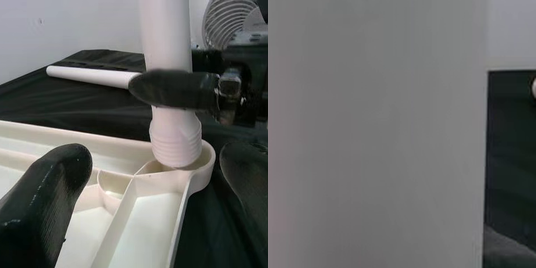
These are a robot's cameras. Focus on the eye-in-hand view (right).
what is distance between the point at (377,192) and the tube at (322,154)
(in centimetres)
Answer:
0.6 centimetres.
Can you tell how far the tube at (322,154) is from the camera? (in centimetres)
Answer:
5.2 centimetres.
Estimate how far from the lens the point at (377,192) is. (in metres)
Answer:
0.054 metres.
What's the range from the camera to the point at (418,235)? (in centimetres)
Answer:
5.6 centimetres.
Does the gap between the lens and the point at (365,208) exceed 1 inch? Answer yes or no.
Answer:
Yes.
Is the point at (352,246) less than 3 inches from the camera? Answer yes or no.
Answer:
Yes.
